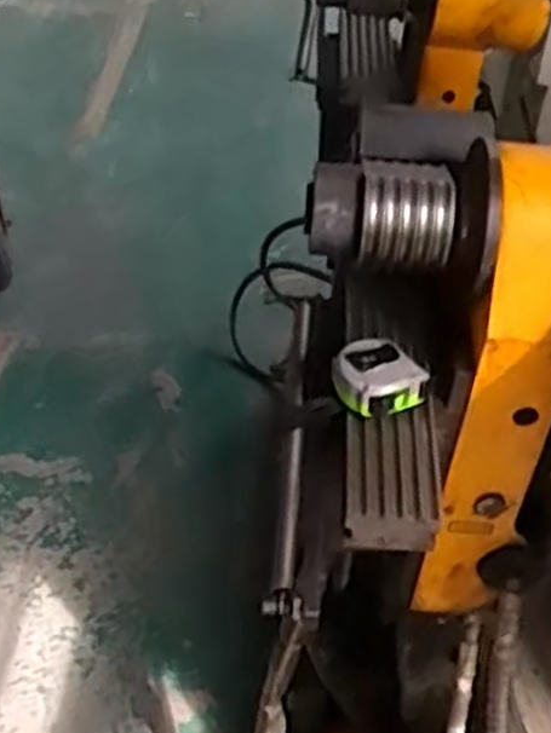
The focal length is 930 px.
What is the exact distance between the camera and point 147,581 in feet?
5.818

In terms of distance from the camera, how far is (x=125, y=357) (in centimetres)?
213.5

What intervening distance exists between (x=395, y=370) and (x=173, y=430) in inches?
54.57

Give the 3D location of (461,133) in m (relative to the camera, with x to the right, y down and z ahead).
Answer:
(0.146, -0.182, 0.713)

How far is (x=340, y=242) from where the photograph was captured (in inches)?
26.48

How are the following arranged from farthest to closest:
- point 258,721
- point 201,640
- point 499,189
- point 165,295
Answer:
point 165,295
point 201,640
point 258,721
point 499,189

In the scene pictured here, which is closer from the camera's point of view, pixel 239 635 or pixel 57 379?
pixel 239 635

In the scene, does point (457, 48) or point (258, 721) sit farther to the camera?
point (258, 721)

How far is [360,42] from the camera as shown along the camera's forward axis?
1.096m

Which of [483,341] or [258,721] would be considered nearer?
[483,341]

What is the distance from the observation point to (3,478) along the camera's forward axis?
189.7 centimetres

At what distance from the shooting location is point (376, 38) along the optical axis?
1093 mm

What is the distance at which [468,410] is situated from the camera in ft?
2.293

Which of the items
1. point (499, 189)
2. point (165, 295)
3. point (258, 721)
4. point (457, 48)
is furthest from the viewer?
point (165, 295)

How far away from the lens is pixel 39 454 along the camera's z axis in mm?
1940

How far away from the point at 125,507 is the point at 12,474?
0.782ft

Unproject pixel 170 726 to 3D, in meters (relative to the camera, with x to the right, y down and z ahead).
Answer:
(-0.173, 0.599, 1.581)

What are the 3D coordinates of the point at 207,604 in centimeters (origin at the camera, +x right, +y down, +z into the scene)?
(-12.3, 43.8, 174.0)

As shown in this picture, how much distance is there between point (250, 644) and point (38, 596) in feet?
1.289

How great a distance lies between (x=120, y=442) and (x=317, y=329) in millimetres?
1260

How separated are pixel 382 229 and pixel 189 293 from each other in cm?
162.5

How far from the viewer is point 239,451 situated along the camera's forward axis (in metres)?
1.964

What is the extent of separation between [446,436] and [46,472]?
4.389 ft
